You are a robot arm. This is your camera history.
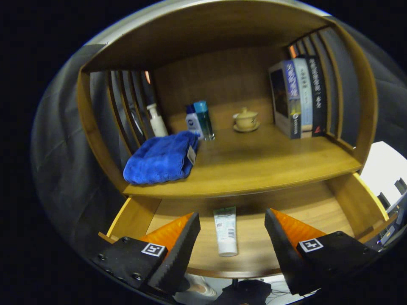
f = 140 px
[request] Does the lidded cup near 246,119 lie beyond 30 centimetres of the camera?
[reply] yep
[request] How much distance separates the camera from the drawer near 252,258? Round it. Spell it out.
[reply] eighteen centimetres
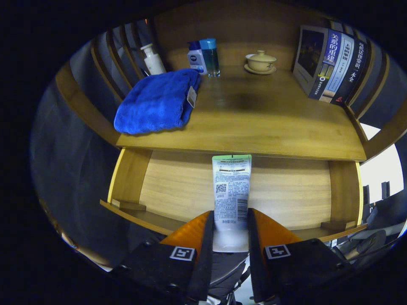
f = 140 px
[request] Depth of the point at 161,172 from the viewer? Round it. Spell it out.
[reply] thirty-eight centimetres
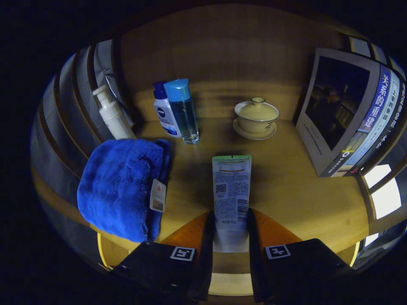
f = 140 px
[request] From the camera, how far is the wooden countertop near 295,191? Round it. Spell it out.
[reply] seventeen centimetres
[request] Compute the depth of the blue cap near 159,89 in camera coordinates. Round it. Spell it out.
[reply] twenty-two centimetres
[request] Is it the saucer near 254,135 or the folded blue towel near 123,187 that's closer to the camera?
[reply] the folded blue towel
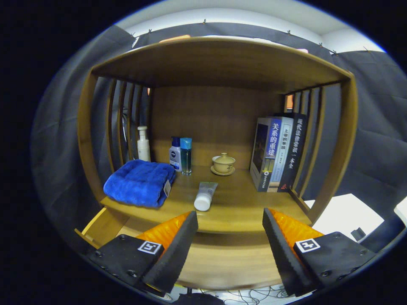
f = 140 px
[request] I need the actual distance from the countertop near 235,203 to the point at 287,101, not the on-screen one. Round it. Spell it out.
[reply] forty-six centimetres
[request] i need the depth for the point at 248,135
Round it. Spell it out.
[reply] fifty-three centimetres
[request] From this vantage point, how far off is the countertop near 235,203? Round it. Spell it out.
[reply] thirty-three centimetres
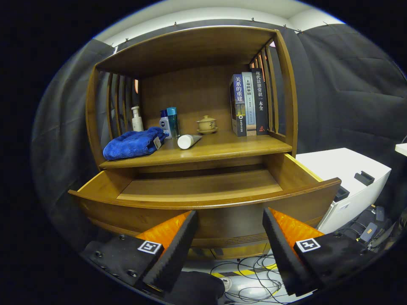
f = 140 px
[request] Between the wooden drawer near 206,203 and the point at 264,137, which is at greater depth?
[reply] the point at 264,137
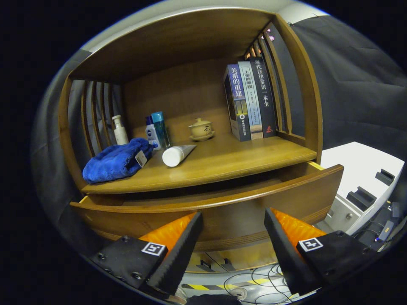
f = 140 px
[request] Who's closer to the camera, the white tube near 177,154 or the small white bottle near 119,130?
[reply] the white tube
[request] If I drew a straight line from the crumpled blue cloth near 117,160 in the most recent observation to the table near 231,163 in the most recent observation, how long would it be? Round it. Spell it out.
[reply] twenty-four centimetres
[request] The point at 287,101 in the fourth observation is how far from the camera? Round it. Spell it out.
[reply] forty-three centimetres
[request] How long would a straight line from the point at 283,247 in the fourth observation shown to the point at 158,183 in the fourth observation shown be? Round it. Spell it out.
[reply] thirty-three centimetres
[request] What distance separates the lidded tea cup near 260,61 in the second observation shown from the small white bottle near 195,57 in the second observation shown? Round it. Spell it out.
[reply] eighteen centimetres
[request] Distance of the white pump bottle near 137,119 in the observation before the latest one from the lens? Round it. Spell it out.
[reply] fifty-five centimetres
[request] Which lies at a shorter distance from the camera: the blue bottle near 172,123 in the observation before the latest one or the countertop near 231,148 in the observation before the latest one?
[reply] the countertop
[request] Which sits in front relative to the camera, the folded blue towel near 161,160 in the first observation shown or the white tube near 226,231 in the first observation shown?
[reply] the white tube
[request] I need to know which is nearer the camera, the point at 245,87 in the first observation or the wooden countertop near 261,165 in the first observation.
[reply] the wooden countertop near 261,165 in the first observation
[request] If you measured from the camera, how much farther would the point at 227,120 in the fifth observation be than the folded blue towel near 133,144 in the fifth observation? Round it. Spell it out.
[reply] twenty-seven centimetres
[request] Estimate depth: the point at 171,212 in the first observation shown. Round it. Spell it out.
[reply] thirty-seven centimetres
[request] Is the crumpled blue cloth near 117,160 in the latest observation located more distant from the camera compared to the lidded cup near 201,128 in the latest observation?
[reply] nope
